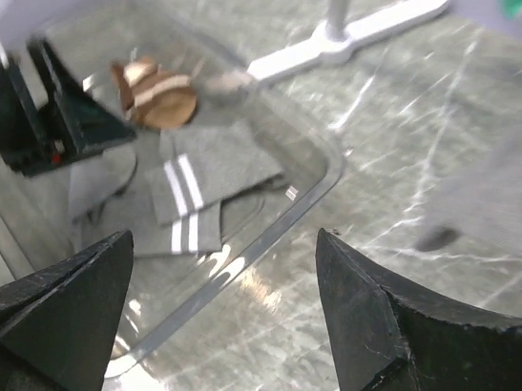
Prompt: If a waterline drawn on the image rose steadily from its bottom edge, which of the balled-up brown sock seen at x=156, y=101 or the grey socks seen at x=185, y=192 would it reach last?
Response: The balled-up brown sock

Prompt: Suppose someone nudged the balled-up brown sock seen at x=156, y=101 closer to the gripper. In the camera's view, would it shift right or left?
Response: Right

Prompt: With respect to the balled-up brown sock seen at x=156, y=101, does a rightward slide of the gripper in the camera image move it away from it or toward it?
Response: Away from it

